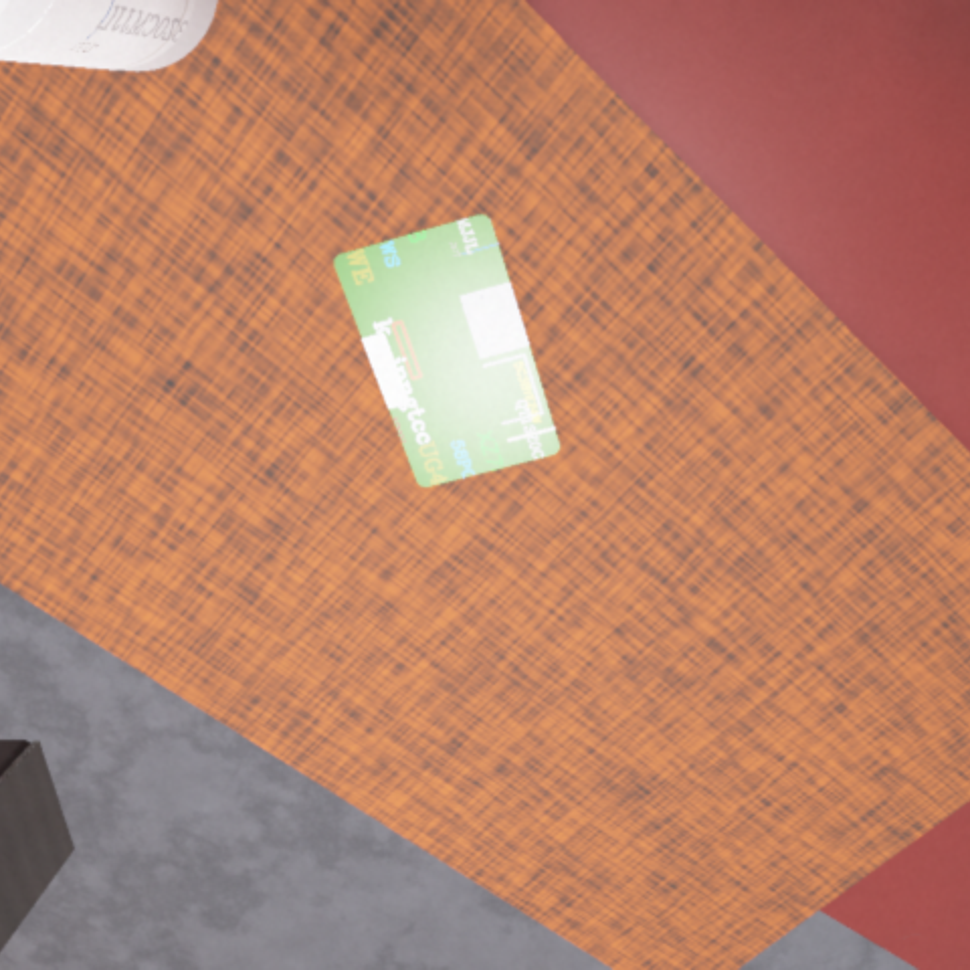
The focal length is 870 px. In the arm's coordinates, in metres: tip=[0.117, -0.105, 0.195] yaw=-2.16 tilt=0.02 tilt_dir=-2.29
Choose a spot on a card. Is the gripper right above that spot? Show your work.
Card: pixel (449, 350)
Where the gripper would land: (564, 338)
Error right in the image ~ -0.040 m
Error up in the image ~ -0.004 m
Image right, in the arm's axes = (cos(yaw), sin(yaw)) = (cos(-2.16), sin(-2.16)) = (-0.556, -0.831)
Image up, in the arm's axes = (-sin(yaw), cos(yaw)) = (0.831, -0.556)
Move = error right * image right + error up * image up = -0.040 * (-0.556, -0.831) + (-0.004) * (0.831, -0.556) = (0.019, 0.035) m
New position = tip + move = (0.117, -0.105) + (0.019, 0.035) = (0.136, -0.070) m
Distance to move = sqrt(0.019**2 + 0.035**2) = 0.040 m
Lined up (within 0.02 m)? 0.040 >= 0.02, so no
